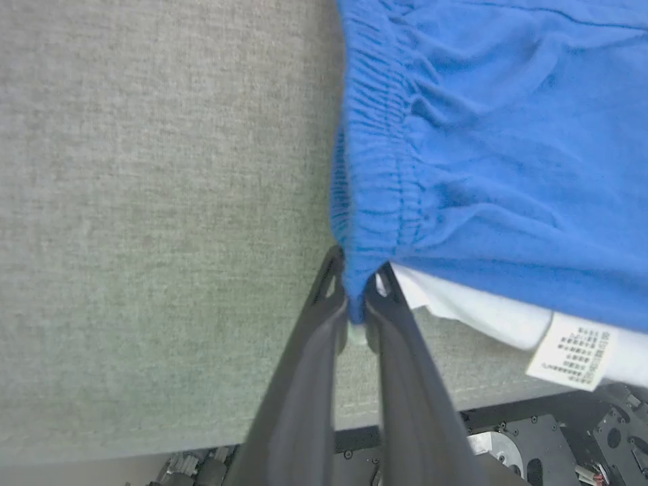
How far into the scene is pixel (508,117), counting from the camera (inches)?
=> It's 5.3 inches away.
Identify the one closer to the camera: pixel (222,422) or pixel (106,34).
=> Pixel (106,34), I think.
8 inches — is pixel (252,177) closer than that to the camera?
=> yes
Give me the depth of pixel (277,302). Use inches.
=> Somewhere near 4.9 inches.
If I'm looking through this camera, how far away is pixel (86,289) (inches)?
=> Around 4.3 inches.
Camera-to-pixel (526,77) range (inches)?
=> Approximately 5.1 inches.
